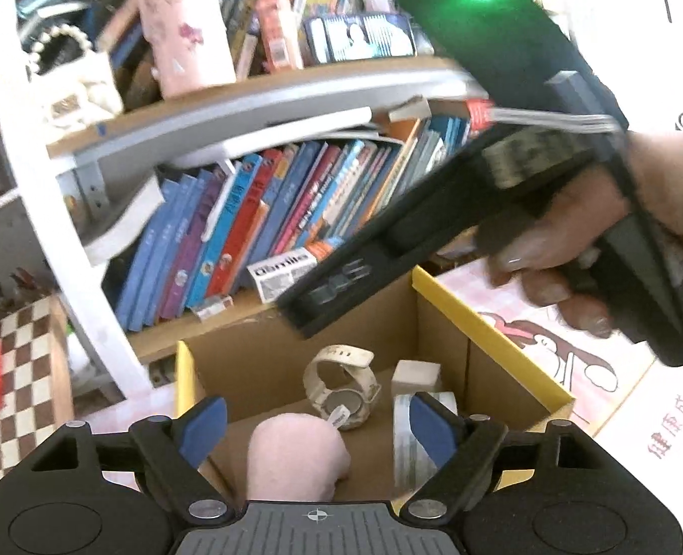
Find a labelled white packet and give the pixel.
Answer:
(411, 444)

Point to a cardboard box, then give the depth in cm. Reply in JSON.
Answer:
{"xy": [449, 324], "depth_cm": 31.5}

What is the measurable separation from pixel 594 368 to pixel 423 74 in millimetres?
510

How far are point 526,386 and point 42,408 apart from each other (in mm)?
452

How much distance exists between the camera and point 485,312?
0.470m

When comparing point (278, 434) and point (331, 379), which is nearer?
point (278, 434)

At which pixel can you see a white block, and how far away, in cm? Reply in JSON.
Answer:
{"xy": [416, 374], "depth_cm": 31.7}

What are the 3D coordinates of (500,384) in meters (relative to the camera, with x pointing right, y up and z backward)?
(0.119, -0.077, -0.253)

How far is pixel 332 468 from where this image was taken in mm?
255

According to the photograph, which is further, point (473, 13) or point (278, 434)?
point (278, 434)

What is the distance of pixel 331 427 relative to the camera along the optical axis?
0.278 m

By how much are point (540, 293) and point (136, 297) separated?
1.611 feet

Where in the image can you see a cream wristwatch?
(343, 387)

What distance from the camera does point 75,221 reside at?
1.527 feet

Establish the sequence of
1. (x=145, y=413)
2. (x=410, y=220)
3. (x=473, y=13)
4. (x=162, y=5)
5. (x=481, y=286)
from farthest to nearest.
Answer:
(x=481, y=286) → (x=145, y=413) → (x=162, y=5) → (x=410, y=220) → (x=473, y=13)

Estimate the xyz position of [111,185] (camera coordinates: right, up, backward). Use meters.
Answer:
(-0.406, 0.173, -0.566)

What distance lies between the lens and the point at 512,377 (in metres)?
0.237

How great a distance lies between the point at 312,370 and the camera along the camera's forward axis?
32.8 centimetres

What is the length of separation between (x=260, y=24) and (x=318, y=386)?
1.422 ft

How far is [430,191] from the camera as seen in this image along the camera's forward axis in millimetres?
109

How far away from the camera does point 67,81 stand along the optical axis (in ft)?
0.952
